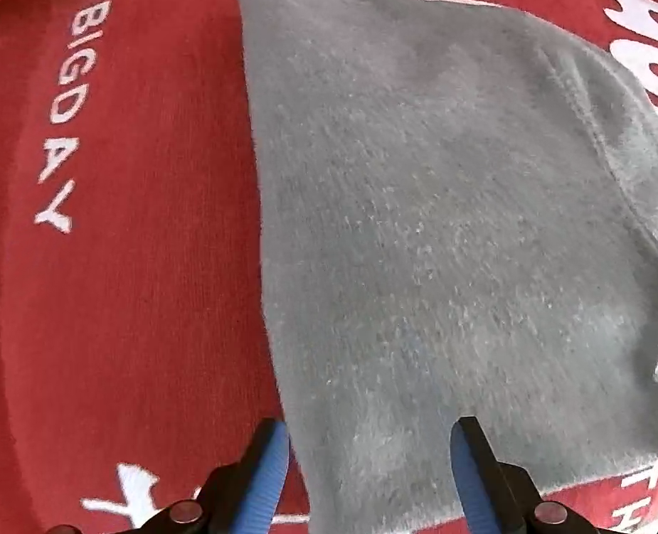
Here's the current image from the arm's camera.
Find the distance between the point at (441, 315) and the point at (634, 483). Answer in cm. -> Estimated: 20.2 cm.
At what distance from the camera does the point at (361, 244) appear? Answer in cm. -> Around 16.1 cm.
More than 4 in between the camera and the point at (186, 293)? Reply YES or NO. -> YES
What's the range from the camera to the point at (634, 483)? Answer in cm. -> Somewhere near 20.8 cm.
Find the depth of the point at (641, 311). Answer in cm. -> About 17.1 cm.
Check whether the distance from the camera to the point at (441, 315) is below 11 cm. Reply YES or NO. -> NO
